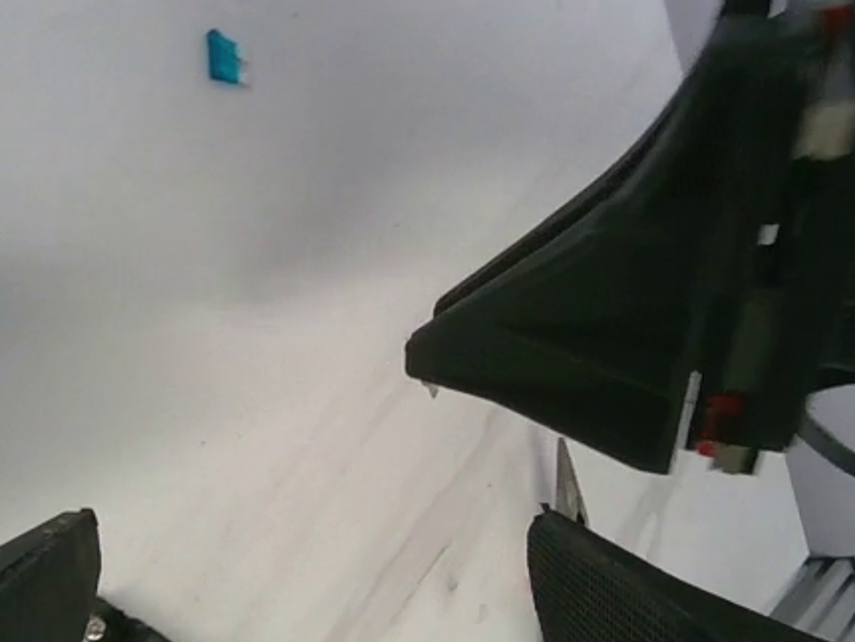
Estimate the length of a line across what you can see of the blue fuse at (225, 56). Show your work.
True span ≈ 1.9 cm
Edge pixels: (223, 35), (228, 82)
Apparent span = √((228 - 223)² + (82 - 35)²) = 47 px
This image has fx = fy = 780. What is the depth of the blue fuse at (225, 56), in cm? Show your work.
Depth = focal length · true span / apparent span = 780 · 1.9 / 47 = 31.5 cm
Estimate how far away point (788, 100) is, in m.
0.13
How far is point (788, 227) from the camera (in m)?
0.15
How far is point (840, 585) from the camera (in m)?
0.62
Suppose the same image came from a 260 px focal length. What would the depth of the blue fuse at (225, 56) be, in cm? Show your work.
Depth = focal length · true span / apparent span = 260 · 1.9 / 47 = 10.5 cm
